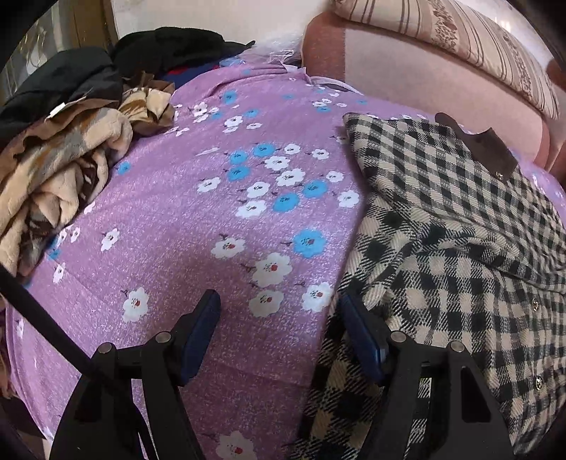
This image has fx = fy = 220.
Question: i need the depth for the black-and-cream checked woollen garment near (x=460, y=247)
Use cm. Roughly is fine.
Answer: 12 cm.

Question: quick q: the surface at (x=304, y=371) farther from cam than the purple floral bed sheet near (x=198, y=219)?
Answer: no

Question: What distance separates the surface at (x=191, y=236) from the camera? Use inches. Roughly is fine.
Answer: About 6 in.

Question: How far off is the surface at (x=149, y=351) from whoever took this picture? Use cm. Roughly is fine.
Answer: About 6 cm from the camera.

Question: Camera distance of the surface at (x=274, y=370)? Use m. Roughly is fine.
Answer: Looks like 0.10 m.

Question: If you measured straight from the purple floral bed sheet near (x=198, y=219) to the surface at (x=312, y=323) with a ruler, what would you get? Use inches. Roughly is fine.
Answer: My estimate is 5 in.

